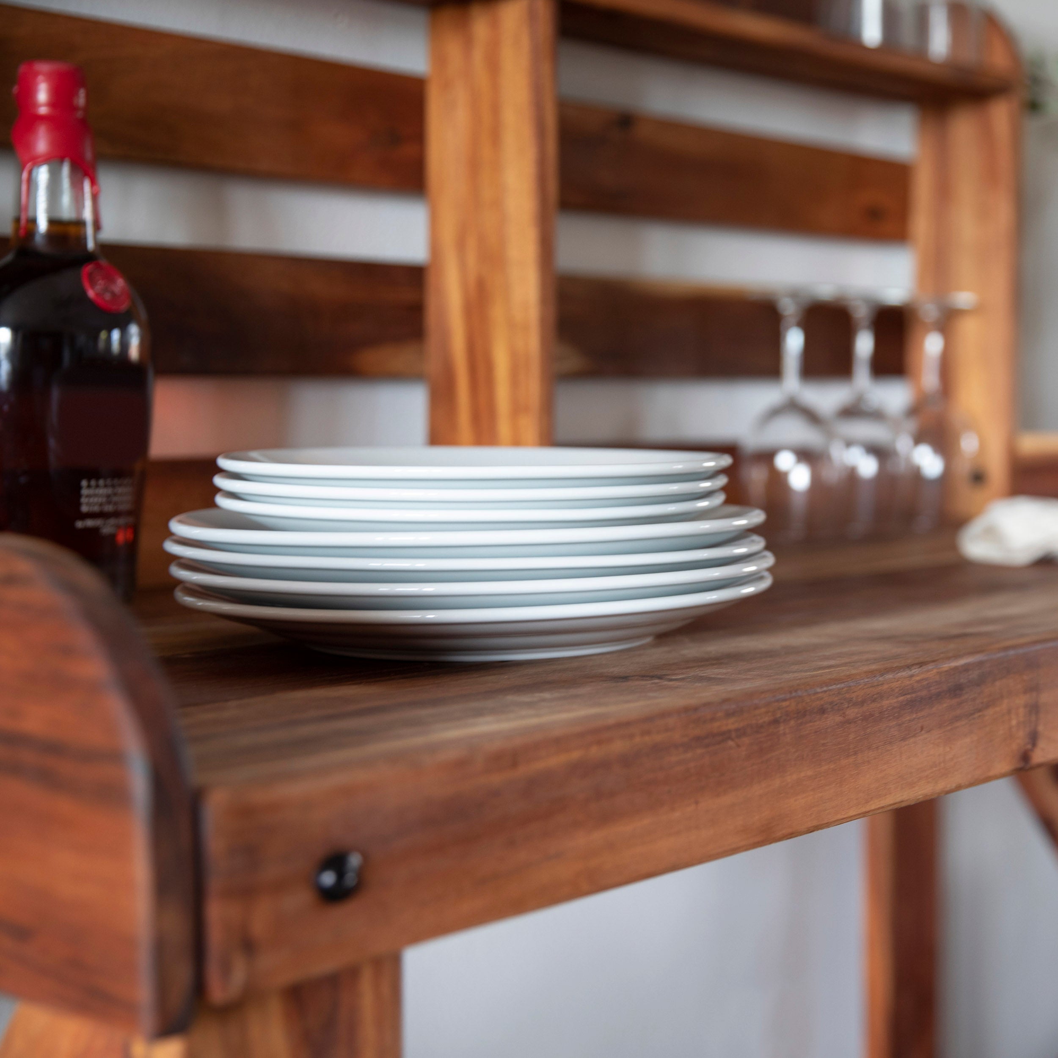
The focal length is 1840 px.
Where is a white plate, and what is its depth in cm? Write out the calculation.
Pixel: (470, 589)
Opposite edges: (178, 577), (775, 560)
Apparent span = √((775 − 178)² + (577 − 560)²) = 597 px
Physical span ≈ 25.9 cm
Depth = focal length × physical span / apparent span = 1840 × 25.9 / 597 = 79.8 cm
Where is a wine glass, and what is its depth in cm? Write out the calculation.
Pixel: (792, 444)
Opposite edges: (790, 292), (792, 540)
Apparent span = √((792 − 790)² + (540 − 292)²) = 248 px
Physical span ≈ 19.1 cm
Depth = focal length × physical span / apparent span = 1840 × 19.1 / 248 = 141.7 cm
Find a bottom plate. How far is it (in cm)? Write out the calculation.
Pixel: (480, 624)
Opposite edges: (184, 603), (768, 586)
Apparent span = √((768 − 184)² + (603 − 586)²) = 584 px
Physical span ≈ 25.7 cm
Depth = focal length × physical span / apparent span = 1840 × 25.7 / 584 = 81.0 cm
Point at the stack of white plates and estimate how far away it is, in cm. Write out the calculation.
Pixel: (470, 549)
Opposite edges: (169, 549), (762, 549)
Apparent span = 762 − 169 = 593 px
Physical span ≈ 26.1 cm
Depth = focal length × physical span / apparent span = 1840 × 26.1 / 593 = 81.0 cm
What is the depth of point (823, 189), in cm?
160.3
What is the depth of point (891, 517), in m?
1.492
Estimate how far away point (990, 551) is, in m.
1.273
